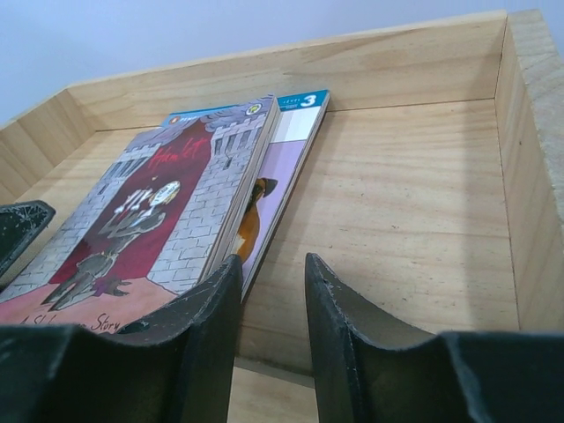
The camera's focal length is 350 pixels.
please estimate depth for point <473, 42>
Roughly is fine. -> 0.20 m.
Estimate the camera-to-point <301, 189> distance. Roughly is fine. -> 0.21 m.
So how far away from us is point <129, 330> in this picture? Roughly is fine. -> 0.07 m.
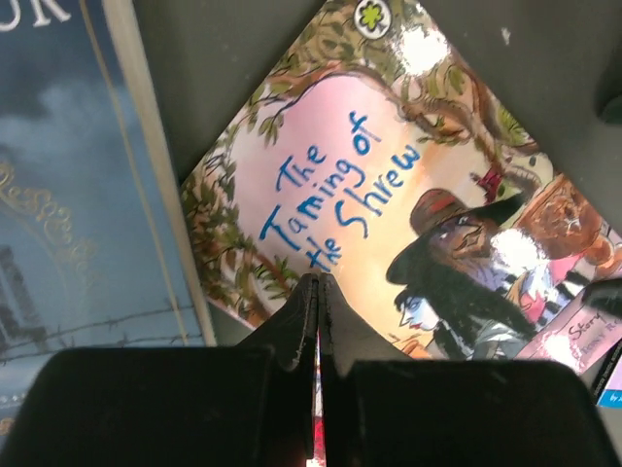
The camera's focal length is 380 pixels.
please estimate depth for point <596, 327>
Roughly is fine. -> 0.17 m.
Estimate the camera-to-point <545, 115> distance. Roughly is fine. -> 0.16 m.
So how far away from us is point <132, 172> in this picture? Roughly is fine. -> 0.11 m.
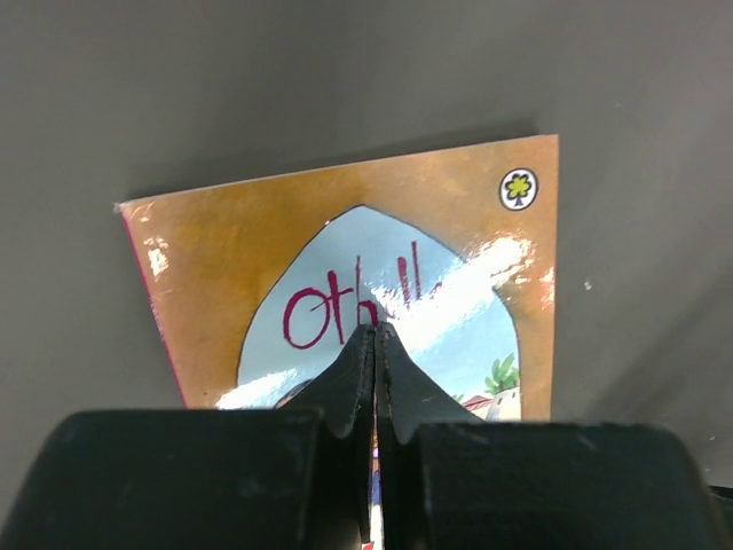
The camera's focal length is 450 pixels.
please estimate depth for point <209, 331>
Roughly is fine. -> 0.13 m.
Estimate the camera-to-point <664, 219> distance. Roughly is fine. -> 0.17 m.
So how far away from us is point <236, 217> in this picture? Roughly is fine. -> 0.12 m.
